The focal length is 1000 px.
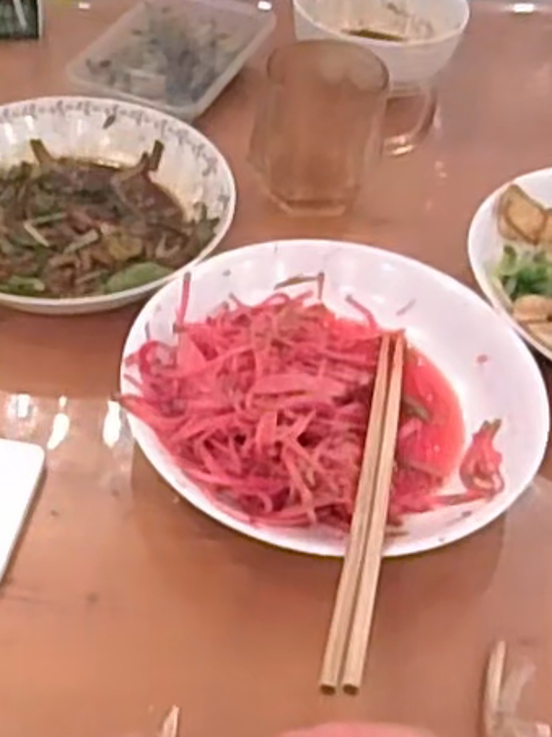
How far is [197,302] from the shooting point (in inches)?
21.23

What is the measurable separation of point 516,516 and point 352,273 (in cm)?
16.0

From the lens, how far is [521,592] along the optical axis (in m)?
0.47

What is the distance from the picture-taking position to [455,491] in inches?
19.03

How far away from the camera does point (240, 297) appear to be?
55.4 cm

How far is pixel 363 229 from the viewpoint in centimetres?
65.1

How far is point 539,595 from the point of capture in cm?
46.9

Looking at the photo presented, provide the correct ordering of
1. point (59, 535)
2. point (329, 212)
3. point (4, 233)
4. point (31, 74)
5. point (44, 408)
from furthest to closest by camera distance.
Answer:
1. point (31, 74)
2. point (329, 212)
3. point (4, 233)
4. point (44, 408)
5. point (59, 535)

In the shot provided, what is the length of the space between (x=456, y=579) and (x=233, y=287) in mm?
194

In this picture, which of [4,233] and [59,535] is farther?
[4,233]

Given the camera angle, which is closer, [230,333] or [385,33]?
[230,333]

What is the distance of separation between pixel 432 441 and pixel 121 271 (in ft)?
0.63

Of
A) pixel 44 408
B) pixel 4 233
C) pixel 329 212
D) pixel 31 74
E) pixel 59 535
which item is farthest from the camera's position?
pixel 31 74

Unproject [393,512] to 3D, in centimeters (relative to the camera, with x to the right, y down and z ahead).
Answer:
(5.3, 6.6, 46.8)

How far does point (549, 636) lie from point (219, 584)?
0.15 m

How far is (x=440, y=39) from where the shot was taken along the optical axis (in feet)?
2.41

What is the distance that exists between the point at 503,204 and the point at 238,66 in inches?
8.46

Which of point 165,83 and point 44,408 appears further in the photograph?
point 165,83

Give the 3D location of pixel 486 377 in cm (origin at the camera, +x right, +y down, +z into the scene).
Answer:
(10.8, 0.4, 53.0)

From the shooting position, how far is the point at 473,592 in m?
0.47

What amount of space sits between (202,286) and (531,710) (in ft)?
0.86

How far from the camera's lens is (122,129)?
64.6 cm

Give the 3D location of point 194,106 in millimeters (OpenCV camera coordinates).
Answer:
(-56, -177, 671)
